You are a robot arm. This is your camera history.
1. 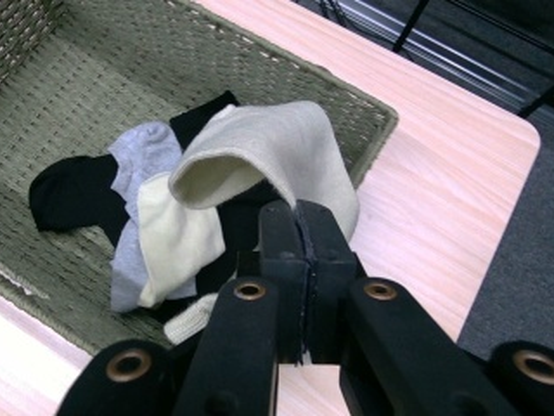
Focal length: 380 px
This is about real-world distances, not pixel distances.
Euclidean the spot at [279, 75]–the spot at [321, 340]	10.8 in.
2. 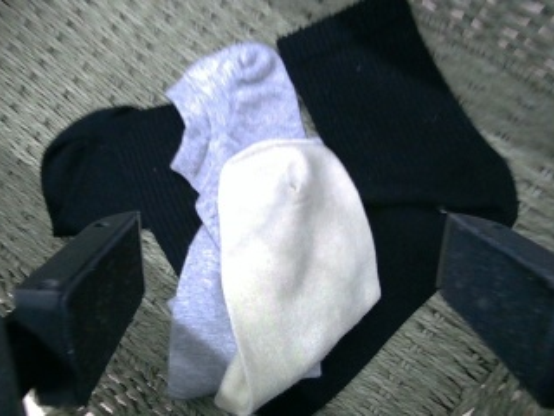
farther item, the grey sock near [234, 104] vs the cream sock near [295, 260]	The grey sock.
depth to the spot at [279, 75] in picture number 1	12.6 in.
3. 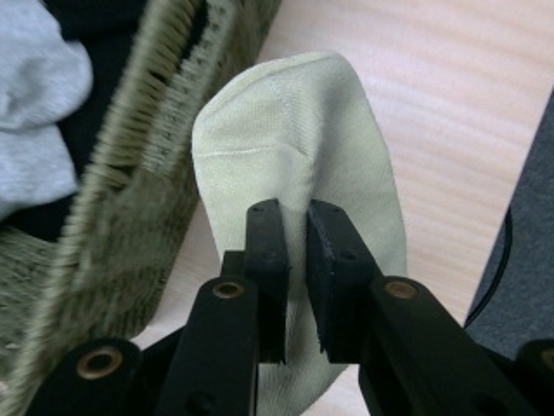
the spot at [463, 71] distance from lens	8.7 in.
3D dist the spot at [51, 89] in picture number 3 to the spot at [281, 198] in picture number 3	7.0 in.
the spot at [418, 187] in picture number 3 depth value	8.7 in.
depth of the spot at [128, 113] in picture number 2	8.3 in.
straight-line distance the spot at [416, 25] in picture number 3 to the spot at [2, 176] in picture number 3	10.1 in.
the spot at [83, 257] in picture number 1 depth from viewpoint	14.0 in.
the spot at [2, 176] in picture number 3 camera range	8.2 in.
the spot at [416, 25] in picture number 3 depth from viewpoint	8.7 in.
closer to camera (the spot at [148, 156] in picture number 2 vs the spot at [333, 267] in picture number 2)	The spot at [333, 267] in picture number 2.
